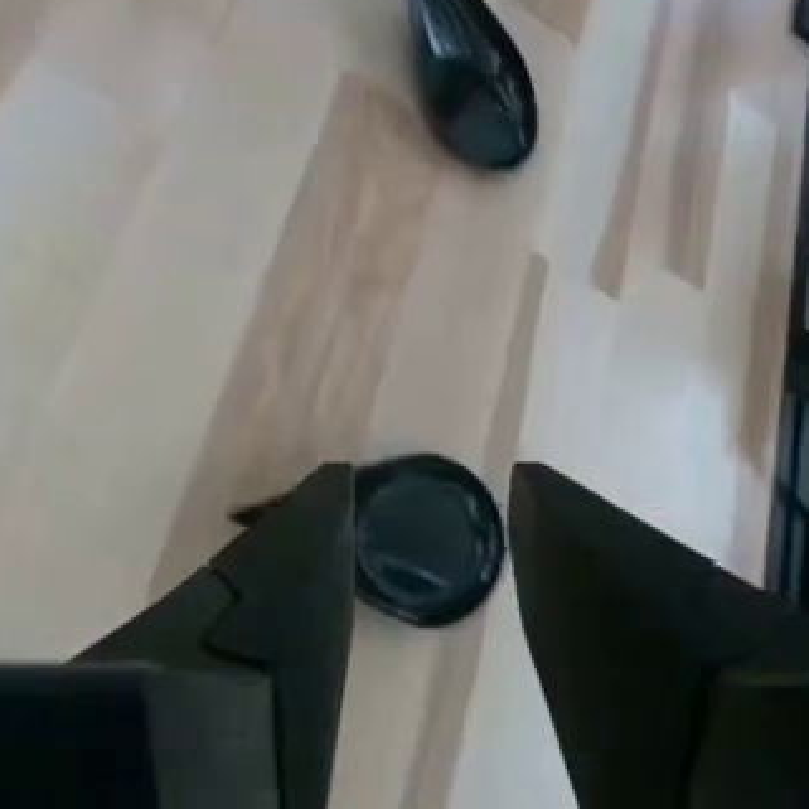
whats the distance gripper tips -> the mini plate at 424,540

about 149 millimeters

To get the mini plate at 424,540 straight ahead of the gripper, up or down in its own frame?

down

